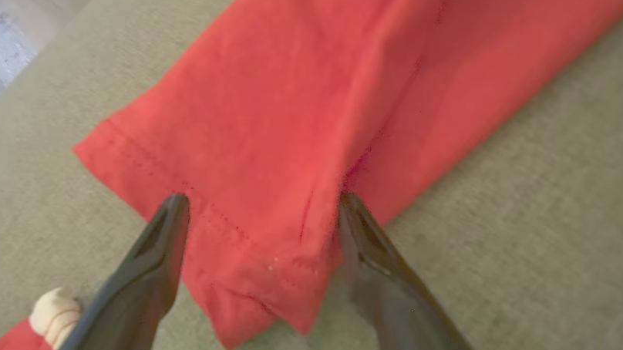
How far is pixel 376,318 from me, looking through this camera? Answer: ~8.0cm
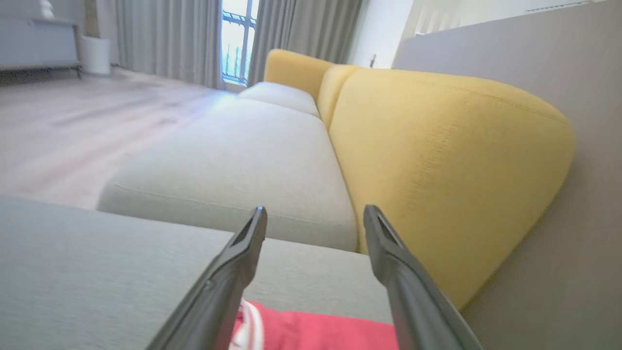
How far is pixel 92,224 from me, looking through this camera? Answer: ~31.5cm
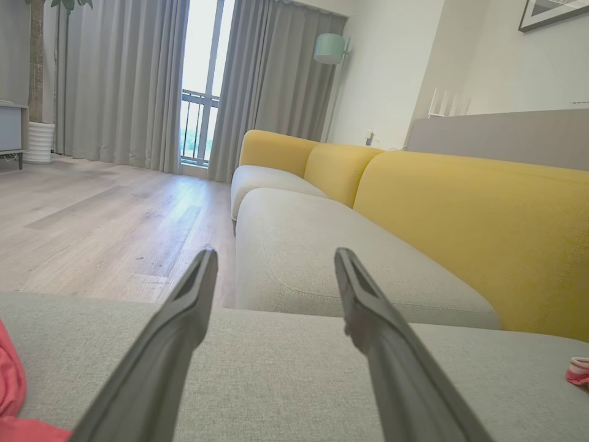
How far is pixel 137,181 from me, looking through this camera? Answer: ~270.9cm
